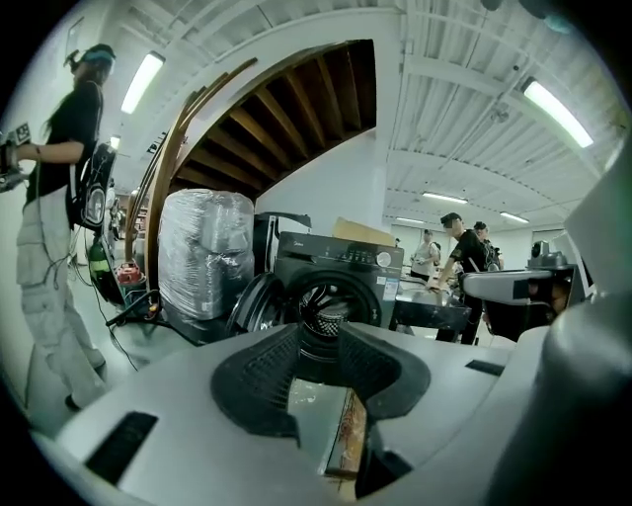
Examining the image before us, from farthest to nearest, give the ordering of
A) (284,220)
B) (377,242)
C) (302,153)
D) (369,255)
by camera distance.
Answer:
(302,153) → (284,220) → (377,242) → (369,255)

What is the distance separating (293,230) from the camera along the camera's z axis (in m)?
1.499

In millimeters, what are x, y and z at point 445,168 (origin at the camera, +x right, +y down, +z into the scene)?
(2274, -1480, 1928)

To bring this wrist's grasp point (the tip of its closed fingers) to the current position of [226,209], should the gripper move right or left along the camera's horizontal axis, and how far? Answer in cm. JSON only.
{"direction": "left", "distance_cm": 58.0}

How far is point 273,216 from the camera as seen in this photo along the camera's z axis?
4.906ft

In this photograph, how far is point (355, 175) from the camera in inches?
68.98

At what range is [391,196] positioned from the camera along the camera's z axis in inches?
157.15

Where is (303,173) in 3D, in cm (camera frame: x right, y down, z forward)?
(-17.9, -108.1, 189.6)

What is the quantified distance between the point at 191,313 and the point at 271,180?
1.847 metres

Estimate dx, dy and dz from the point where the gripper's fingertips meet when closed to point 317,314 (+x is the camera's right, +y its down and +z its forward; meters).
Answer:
(-0.002, 0.431, 0.993)

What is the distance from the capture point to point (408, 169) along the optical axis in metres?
2.548

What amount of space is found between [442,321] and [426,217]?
542.1cm

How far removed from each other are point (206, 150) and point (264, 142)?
22.54 inches

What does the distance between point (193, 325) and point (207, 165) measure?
1414 millimetres

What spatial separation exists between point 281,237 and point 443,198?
393.1 cm

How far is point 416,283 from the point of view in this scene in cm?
121.7

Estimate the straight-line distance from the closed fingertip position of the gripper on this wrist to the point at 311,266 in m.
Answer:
0.554

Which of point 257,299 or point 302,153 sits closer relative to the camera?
point 257,299

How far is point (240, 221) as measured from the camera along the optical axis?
973 millimetres

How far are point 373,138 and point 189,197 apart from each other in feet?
7.076

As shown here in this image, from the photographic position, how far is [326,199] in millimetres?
1861

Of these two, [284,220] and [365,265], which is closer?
[365,265]

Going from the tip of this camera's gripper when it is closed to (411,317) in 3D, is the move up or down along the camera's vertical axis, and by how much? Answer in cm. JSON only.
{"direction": "down", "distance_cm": 32.0}

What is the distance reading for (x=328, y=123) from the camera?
1.414 metres

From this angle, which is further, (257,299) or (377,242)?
(377,242)

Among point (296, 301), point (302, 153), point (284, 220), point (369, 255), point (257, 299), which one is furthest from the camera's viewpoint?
point (302, 153)

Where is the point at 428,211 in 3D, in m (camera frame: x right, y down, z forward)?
(3.871, -1.407, 4.393)
